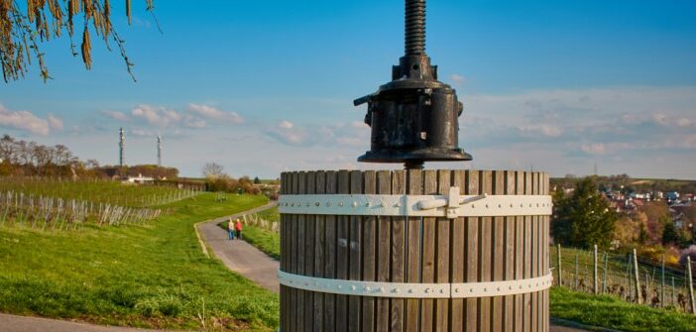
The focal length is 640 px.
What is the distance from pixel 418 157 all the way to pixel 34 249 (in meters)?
16.1

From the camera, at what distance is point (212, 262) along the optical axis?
73.9 ft

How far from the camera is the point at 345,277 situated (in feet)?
14.3

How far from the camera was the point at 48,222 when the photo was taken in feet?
100

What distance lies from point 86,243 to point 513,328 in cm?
2271

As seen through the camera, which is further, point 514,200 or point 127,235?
point 127,235

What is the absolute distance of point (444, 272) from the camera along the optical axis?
13.9ft

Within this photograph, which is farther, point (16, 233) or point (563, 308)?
point (16, 233)

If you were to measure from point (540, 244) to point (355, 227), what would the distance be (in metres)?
1.47

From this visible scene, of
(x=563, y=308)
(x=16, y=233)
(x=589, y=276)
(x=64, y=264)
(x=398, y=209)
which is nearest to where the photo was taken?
(x=398, y=209)

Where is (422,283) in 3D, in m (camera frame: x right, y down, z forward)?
(0.49, 0.77, 4.21)

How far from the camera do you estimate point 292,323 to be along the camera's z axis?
480 centimetres

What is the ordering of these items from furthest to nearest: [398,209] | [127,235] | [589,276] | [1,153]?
[1,153]
[127,235]
[589,276]
[398,209]

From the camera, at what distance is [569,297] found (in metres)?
14.2

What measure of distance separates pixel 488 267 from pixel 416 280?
510 mm

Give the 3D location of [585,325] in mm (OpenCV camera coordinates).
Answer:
(4182, 2811, 11312)

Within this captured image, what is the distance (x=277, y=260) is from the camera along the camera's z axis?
25.1 m

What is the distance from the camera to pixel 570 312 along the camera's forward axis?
12.1 meters

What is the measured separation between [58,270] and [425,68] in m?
12.8

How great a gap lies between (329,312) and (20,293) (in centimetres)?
797

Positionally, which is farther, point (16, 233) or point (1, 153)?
point (1, 153)

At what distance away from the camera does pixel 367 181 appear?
4.27 m

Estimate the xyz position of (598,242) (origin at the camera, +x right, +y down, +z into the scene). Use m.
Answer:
(22.58, 6.89, 57.94)
